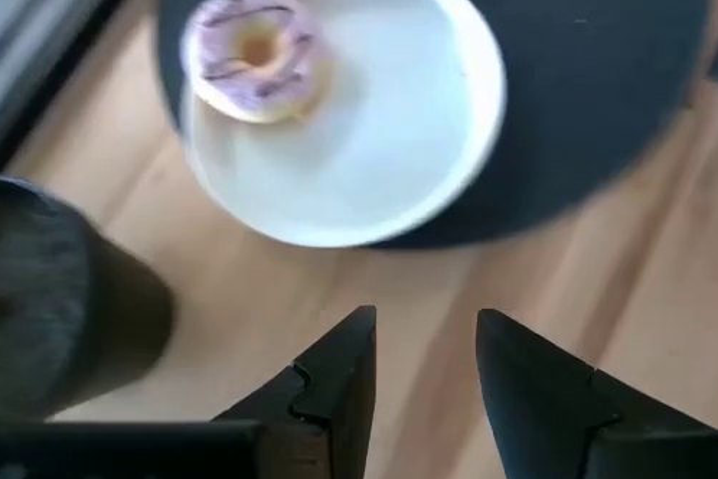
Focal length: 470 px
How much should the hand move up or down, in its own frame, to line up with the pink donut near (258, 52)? It's 0.072 m up.
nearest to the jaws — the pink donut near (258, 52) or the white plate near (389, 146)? It would be the white plate.
